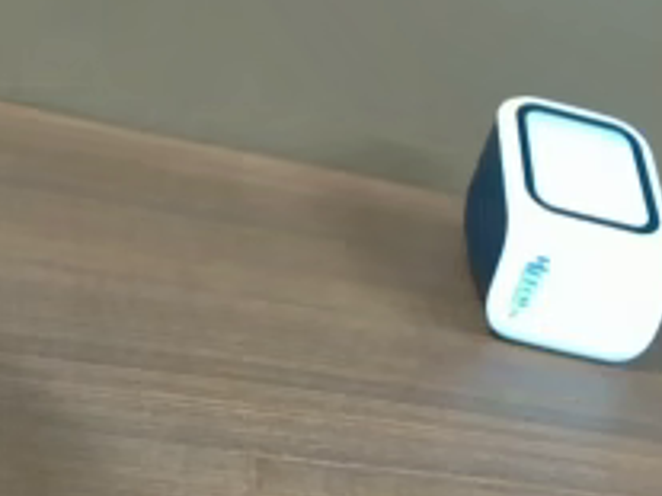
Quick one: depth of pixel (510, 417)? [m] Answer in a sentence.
The range from the camera to pixel (510, 417) is 0.461 meters.

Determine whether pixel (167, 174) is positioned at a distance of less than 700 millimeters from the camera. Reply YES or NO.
YES.

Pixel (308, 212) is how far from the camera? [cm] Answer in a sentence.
The estimated depth of pixel (308, 212) from the camera is 58.2 centimeters.

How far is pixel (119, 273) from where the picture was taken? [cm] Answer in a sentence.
Along the camera's viewing axis, pixel (119, 273) is 47.1 centimeters out.

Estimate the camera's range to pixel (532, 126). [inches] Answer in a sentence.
Pixel (532, 126) is at a depth of 21.8 inches.

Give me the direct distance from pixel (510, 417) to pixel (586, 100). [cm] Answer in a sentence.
The segment joining pixel (510, 417) and pixel (586, 100) has a length of 26.2 centimeters.

